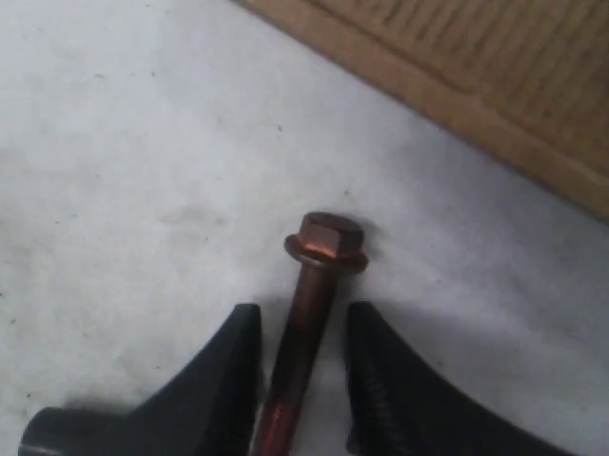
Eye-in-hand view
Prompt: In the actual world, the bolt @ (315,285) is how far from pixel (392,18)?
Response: Around 0.067 metres.

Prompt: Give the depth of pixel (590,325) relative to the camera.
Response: Around 0.116 metres.

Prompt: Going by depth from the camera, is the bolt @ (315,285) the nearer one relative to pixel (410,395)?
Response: No.

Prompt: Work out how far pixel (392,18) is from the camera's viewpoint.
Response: Around 0.112 metres.

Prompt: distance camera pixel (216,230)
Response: Around 0.126 metres.

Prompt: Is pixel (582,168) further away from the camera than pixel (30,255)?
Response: No.

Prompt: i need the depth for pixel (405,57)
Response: Around 0.112 metres.

